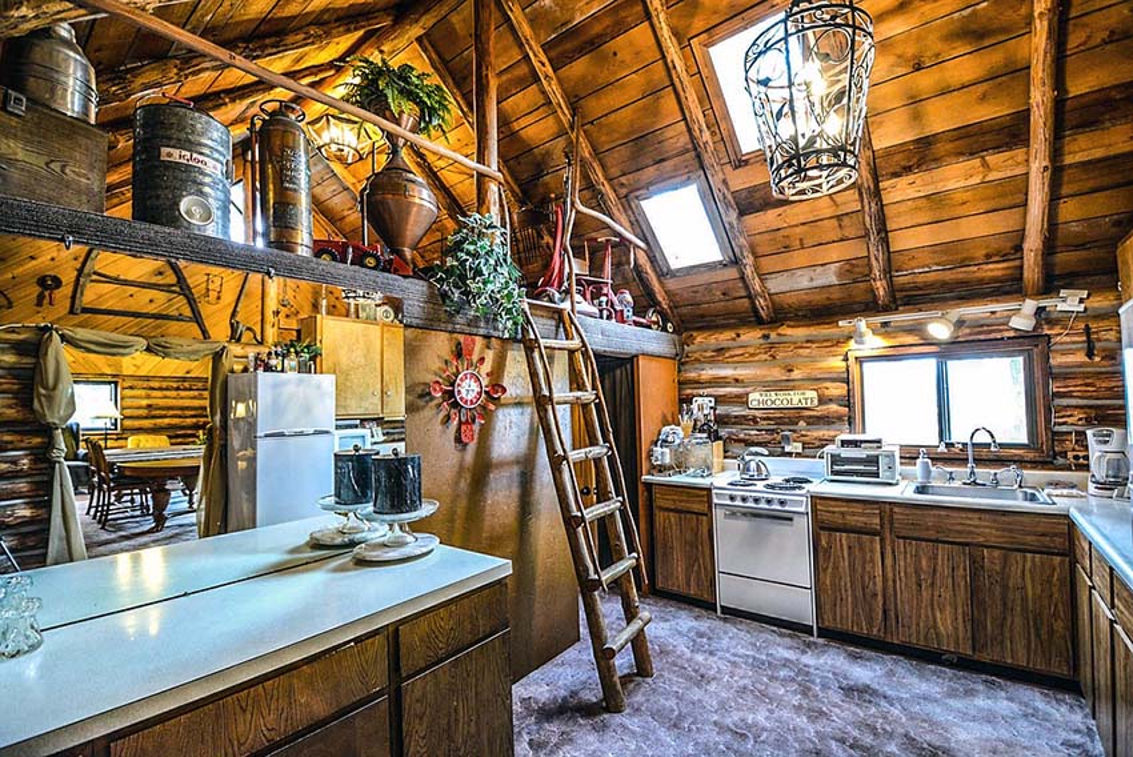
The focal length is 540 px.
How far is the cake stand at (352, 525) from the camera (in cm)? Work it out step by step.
Edge pixels: (311, 532), (387, 531)
Actual size ≈ 28.3 cm
Size in the image = √((387 - 311)² + (532 - 531)²) = 76 px
Depth = focal length × actual size / size in the image = 540 × 28.3 / 76 = 201.1 cm
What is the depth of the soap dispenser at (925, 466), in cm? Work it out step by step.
Edge pixels: (923, 448), (923, 484)
Actual size ≈ 24.1 cm
Size in the image = 484 - 448 = 36 px
Depth = focal length × actual size / size in the image = 540 × 24.1 / 36 = 361.5 cm
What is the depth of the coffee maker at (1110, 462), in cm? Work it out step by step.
Edge pixels: (1106, 427), (1109, 496)
Actual size ≈ 37.2 cm
Size in the image = √((1109 - 1106)² + (496 - 427)²) = 69 px
Depth = focal length × actual size / size in the image = 540 × 37.2 / 69 = 291.1 cm
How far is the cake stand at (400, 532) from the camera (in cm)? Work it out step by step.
Edge pixels: (352, 556), (439, 539)
Actual size ≈ 31.7 cm
Size in the image = √((439 - 352)² + (556 - 539)²) = 89 px
Depth = focal length × actual size / size in the image = 540 × 31.7 / 89 = 192.3 cm
